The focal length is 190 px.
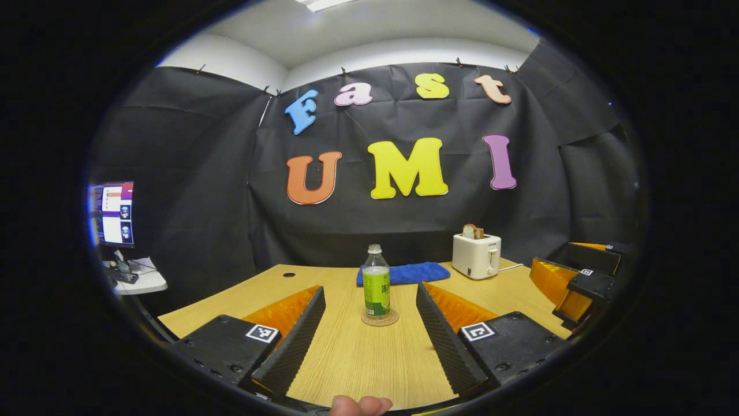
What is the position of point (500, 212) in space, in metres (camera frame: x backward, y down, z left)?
(-0.699, 0.005, -0.612)

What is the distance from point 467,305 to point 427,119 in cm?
87.3

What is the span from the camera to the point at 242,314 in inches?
12.20

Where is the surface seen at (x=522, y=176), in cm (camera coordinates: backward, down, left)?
(-64.4, -19.4, -73.6)

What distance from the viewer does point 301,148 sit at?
2.835 feet

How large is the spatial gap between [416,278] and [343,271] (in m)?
0.301

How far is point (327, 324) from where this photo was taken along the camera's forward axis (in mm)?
329

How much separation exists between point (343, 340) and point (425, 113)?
98.8 centimetres

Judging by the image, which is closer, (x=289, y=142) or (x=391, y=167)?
(x=391, y=167)

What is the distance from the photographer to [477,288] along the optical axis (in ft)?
1.452

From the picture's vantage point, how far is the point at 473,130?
2.305ft

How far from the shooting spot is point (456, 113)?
0.715 metres

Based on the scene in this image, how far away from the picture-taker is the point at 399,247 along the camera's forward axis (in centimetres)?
72.2

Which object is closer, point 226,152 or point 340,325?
point 340,325

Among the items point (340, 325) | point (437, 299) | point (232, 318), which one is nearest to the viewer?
point (232, 318)

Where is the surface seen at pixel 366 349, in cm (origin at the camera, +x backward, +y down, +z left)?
(-24.1, 27.8, 0.5)

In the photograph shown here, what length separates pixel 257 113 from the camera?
90.3 centimetres

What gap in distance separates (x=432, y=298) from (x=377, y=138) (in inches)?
31.23

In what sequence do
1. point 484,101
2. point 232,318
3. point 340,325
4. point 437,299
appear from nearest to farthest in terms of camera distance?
point 232,318
point 437,299
point 340,325
point 484,101

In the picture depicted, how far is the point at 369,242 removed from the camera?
73.6cm

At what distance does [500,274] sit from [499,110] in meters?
0.907

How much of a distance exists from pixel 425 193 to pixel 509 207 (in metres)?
0.443
